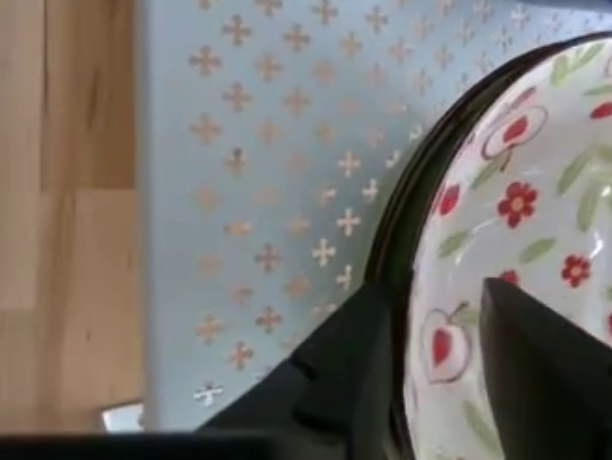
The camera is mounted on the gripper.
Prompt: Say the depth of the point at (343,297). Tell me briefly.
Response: Along the camera's viewing axis, the point at (343,297) is 168 millimetres out.

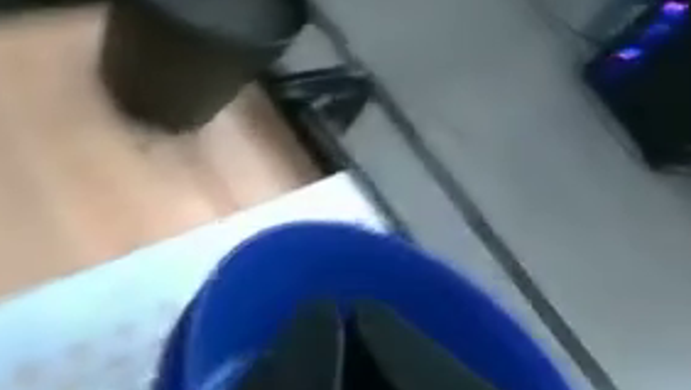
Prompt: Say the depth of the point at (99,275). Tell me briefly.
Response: Along the camera's viewing axis, the point at (99,275) is 237 millimetres out.

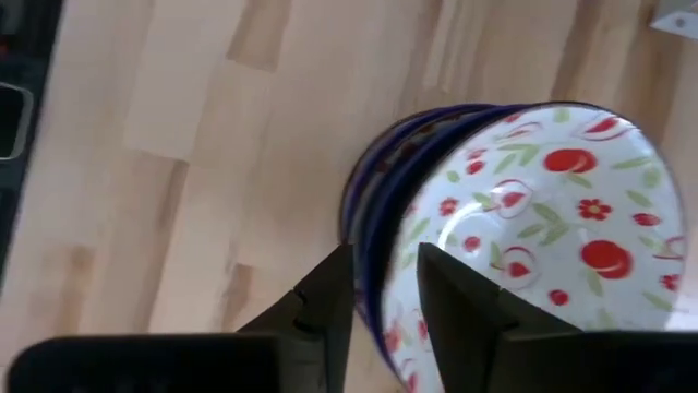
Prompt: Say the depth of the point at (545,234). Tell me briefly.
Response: Along the camera's viewing axis, the point at (545,234) is 165 millimetres out.

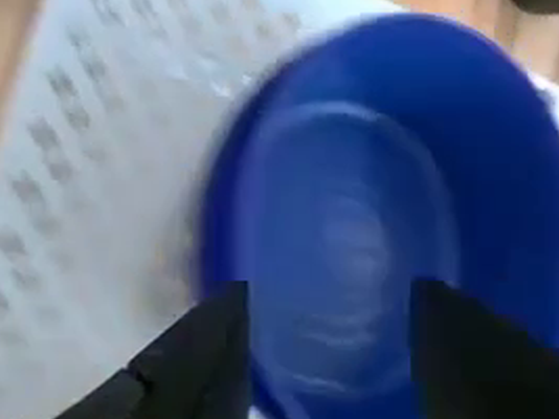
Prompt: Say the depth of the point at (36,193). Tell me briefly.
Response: Along the camera's viewing axis, the point at (36,193) is 193 millimetres out.

